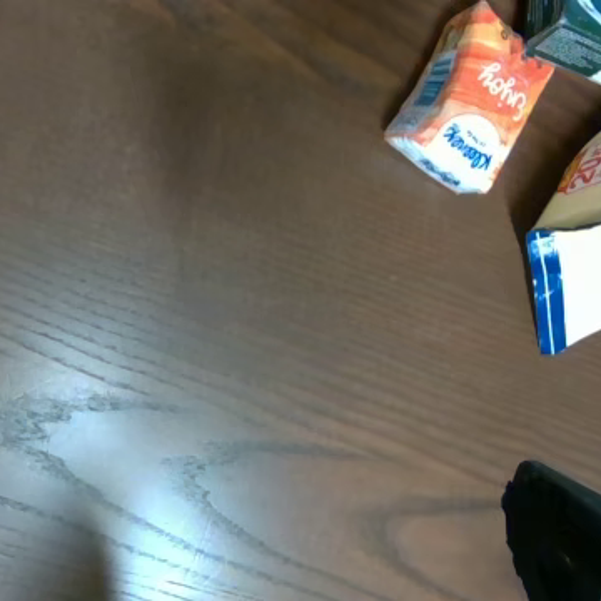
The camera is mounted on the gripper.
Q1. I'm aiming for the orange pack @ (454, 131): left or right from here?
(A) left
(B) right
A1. B

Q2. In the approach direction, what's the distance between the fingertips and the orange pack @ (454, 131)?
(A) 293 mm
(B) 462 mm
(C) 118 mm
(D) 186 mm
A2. D

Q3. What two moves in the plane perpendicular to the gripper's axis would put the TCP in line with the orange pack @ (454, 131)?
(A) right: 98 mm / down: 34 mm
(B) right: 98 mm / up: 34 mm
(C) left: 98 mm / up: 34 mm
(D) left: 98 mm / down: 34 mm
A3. B

